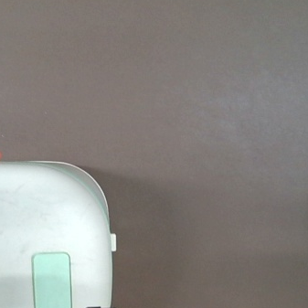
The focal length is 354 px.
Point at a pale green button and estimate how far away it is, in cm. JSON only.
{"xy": [51, 283], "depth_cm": 24.1}
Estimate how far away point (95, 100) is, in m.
0.41
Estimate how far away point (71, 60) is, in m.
0.40
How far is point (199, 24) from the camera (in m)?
0.40
